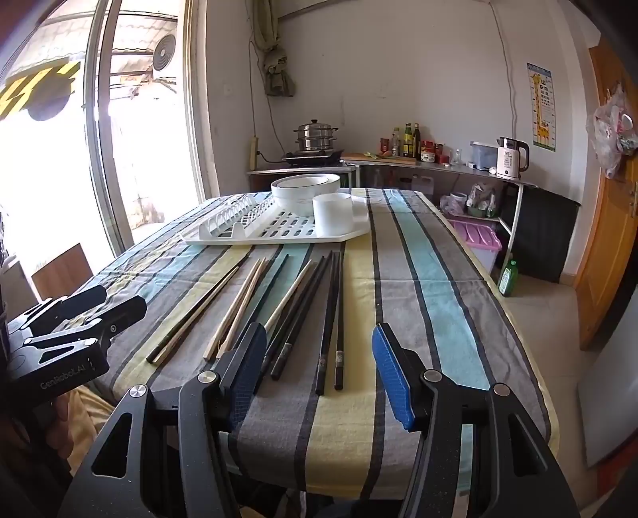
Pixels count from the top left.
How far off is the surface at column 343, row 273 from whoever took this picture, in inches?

13.0

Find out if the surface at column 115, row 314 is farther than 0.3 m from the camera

No

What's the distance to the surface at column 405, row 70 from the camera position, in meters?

1.232

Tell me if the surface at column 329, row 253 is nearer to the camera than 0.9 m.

Yes

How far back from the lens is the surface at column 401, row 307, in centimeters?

26.2

